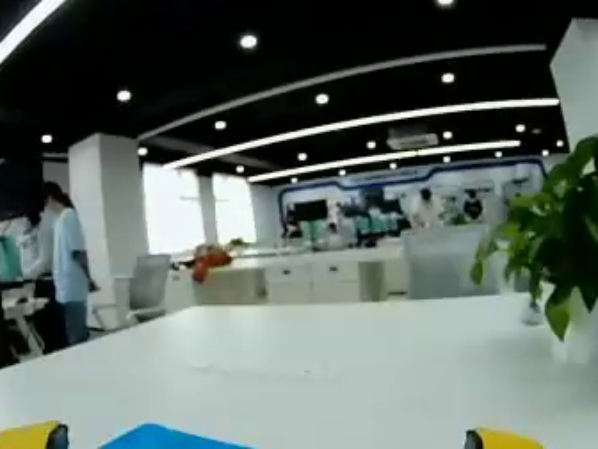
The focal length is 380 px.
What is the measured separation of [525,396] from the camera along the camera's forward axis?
39.1cm

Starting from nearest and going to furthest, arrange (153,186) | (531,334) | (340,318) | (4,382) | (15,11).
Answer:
(4,382)
(531,334)
(340,318)
(15,11)
(153,186)

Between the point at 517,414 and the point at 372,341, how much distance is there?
0.35 meters

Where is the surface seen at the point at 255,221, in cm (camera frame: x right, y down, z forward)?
(-50.2, -3.0, 434.2)

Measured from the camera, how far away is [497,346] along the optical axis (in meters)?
0.58

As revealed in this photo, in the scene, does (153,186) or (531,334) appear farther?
(153,186)

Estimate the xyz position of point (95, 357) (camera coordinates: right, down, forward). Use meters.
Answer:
(-0.398, 0.258, 0.630)

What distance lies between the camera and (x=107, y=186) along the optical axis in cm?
370.3

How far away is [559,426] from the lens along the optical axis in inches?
12.00

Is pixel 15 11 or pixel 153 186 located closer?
pixel 15 11

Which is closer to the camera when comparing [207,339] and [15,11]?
[207,339]

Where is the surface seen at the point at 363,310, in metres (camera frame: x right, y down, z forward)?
(0.162, 0.210, 0.903)

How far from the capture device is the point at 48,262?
195.6cm

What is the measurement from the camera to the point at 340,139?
14.471 ft

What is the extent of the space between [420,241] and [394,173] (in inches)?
113.11

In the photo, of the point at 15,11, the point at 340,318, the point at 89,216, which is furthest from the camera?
the point at 89,216

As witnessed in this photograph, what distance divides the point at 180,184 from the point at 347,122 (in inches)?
83.59

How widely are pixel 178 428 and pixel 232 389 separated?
12.7cm

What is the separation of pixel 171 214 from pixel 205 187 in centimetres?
53.1

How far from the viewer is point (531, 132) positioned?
4.15 metres

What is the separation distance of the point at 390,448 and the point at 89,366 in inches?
21.36

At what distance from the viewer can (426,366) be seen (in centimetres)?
54.0

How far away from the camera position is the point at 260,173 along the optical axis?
443.1 centimetres
